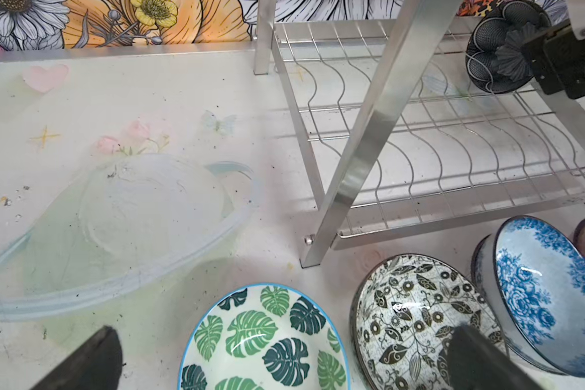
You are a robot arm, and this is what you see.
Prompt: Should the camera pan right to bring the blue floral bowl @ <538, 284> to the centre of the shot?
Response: Yes.

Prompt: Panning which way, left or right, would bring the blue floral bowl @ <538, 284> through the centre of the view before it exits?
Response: Right.

